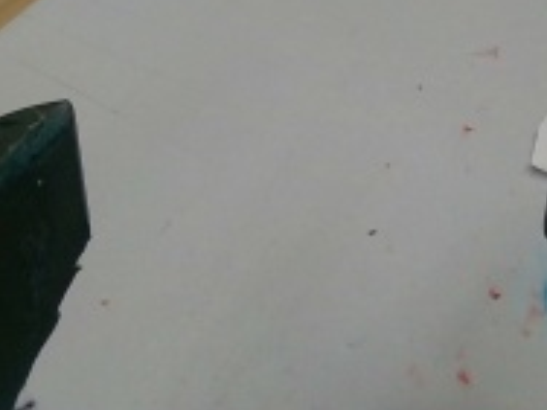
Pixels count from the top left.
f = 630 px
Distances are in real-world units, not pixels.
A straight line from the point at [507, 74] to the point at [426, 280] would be 99 mm long.
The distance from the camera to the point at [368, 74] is 278 mm.
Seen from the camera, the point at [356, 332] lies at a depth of 208 mm.
